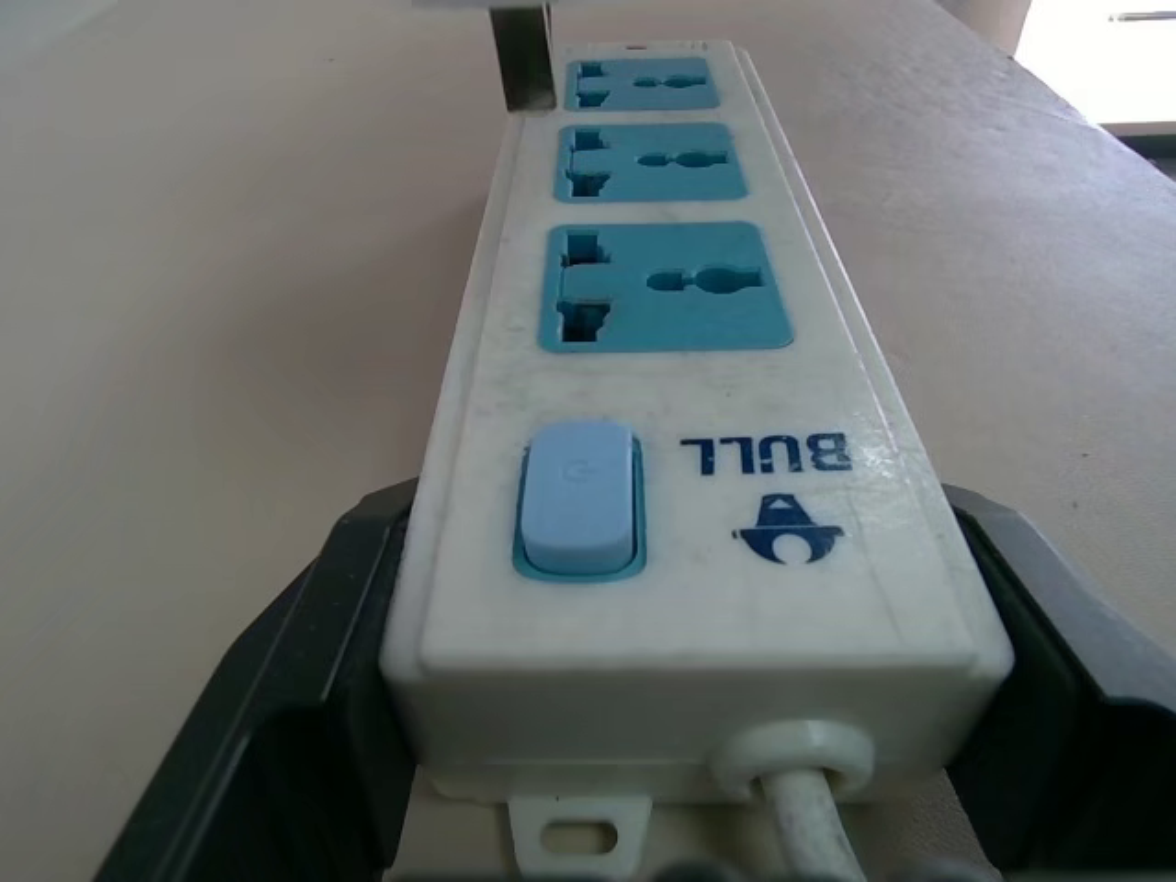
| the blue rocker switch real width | 0.011 metres |
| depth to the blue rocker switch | 0.069 metres |
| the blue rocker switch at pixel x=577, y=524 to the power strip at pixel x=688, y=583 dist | 0.012 metres |
